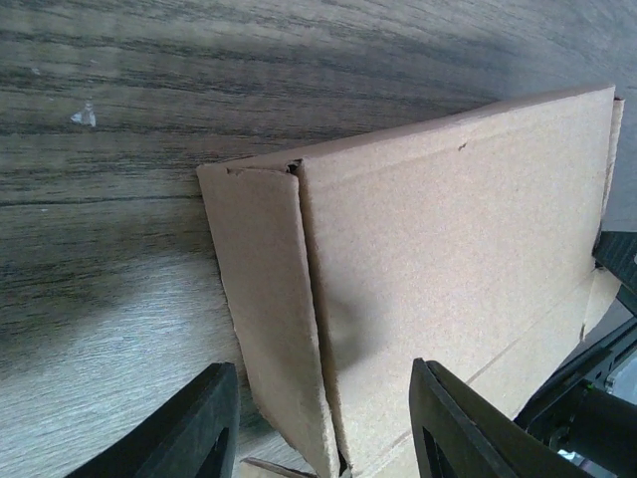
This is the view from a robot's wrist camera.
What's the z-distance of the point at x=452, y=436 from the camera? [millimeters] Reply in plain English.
In camera coordinates, the point at x=452, y=436 has a depth of 67 millimeters.

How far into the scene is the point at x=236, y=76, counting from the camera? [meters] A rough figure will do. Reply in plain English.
Relative to the camera, the point at x=236, y=76 sits at a depth of 0.12 meters.

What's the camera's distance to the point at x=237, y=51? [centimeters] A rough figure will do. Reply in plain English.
From the lens, the point at x=237, y=51 is about 12 centimeters away.

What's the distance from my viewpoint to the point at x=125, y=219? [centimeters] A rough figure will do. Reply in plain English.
In camera coordinates, the point at x=125, y=219 has a depth of 11 centimeters.

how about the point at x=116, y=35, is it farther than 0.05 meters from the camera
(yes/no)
Yes.

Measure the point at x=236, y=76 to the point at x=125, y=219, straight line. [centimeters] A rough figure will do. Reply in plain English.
Going straight from the point at x=236, y=76 to the point at x=125, y=219 covers 6 centimeters.

